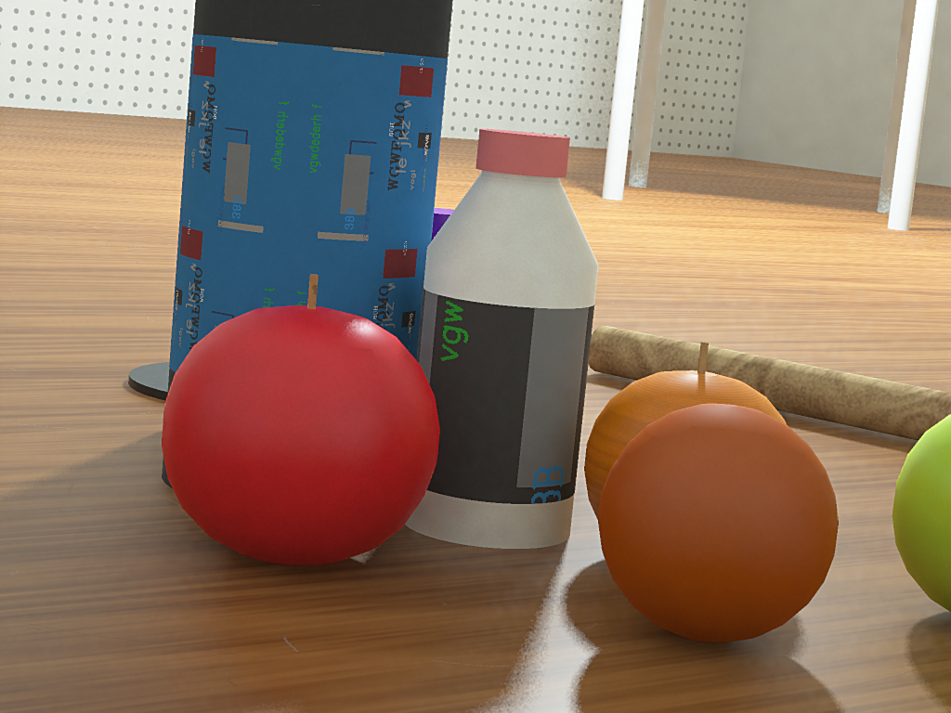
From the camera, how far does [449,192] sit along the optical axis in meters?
2.310

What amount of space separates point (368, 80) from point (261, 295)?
0.079 meters

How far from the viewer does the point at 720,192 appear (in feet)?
9.607

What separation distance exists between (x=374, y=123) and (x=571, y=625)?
7.23 inches

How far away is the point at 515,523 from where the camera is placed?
0.601 meters

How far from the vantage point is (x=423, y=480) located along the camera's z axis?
549 mm

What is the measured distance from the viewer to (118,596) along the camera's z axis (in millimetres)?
510

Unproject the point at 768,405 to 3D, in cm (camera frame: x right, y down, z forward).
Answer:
(9.3, 1.5, 58.7)

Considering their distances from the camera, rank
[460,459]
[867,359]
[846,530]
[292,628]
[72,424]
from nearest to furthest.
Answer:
[292,628]
[460,459]
[846,530]
[72,424]
[867,359]

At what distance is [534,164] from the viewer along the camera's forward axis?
596 millimetres

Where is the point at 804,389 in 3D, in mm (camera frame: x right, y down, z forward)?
(159, 16, 894)

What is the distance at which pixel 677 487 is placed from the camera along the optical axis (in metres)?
0.492

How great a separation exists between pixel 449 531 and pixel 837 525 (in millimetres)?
144

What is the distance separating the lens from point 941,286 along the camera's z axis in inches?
66.09

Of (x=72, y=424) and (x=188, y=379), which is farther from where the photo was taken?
(x=72, y=424)

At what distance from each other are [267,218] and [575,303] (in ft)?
0.342

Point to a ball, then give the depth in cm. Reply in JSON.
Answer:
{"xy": [718, 523], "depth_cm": 48.7}
